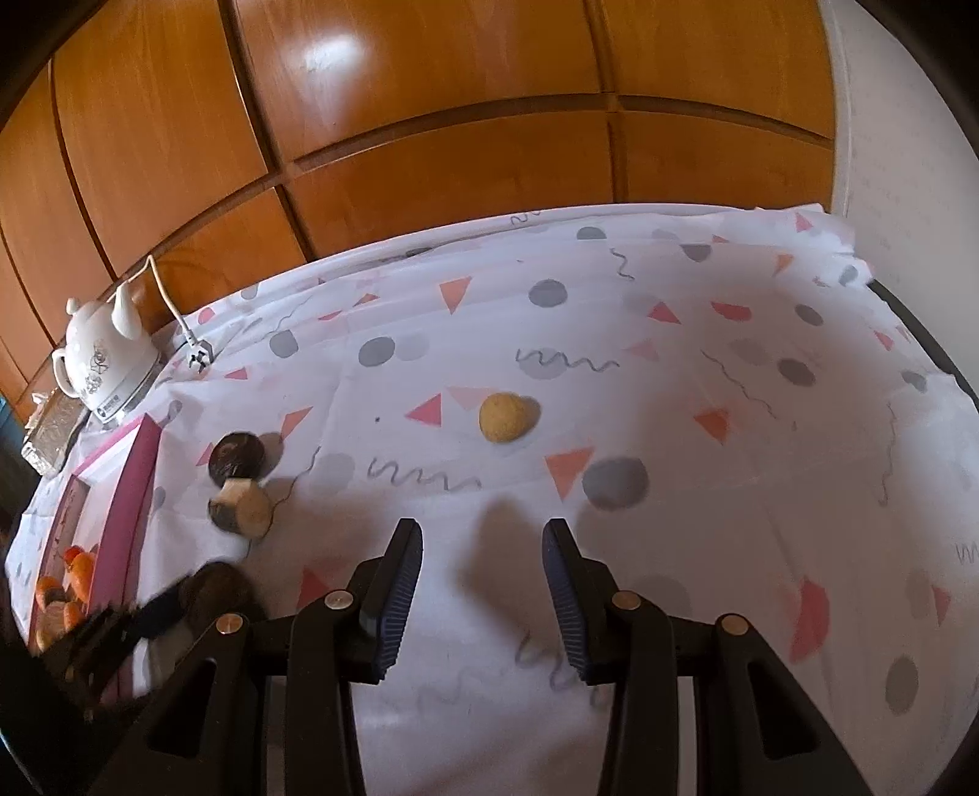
If the robot finishes with the tan speckled ball and moves on to the dark round fruit at (239, 454), is its sideways motion in the image to the right or left? left
Which vertical edge of the picture, left or right, is furthest from the dark round fruit at (239, 454)? right
